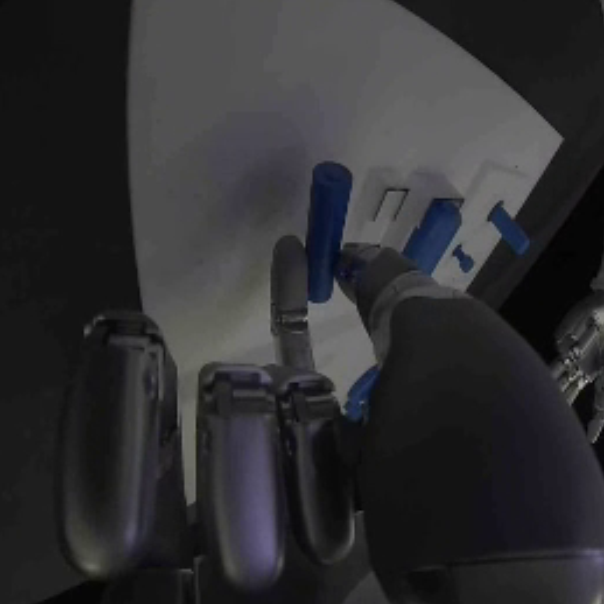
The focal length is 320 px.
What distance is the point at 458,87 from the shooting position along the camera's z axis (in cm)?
14.4

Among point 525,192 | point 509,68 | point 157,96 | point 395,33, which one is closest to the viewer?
point 157,96

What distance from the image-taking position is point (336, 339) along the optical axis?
0.828 ft

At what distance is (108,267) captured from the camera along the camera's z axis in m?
0.11

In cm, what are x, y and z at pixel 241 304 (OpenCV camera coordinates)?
(-3.2, 0.1, 16.6)

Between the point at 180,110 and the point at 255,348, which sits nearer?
the point at 180,110

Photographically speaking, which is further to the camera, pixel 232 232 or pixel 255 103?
pixel 232 232

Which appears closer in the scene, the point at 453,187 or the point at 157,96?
the point at 157,96

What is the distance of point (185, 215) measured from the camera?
117 millimetres

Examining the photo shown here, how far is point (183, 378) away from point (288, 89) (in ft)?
0.44

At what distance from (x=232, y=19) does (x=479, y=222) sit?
251 millimetres

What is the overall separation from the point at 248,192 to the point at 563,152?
38.4cm

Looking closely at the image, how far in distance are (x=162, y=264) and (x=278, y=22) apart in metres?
0.09

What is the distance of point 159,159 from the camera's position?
0.323ft

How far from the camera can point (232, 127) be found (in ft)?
0.34

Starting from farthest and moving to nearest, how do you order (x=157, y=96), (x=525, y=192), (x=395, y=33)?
(x=525, y=192)
(x=395, y=33)
(x=157, y=96)

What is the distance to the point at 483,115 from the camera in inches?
6.64

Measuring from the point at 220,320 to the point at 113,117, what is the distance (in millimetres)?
98

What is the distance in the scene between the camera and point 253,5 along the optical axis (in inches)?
3.24

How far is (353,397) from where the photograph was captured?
37.1 cm

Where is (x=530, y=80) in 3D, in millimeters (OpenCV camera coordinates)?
(157, -134, 167)

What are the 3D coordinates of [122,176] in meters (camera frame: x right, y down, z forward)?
(-0.061, -0.034, 0.096)

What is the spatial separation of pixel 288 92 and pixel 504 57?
14.2cm
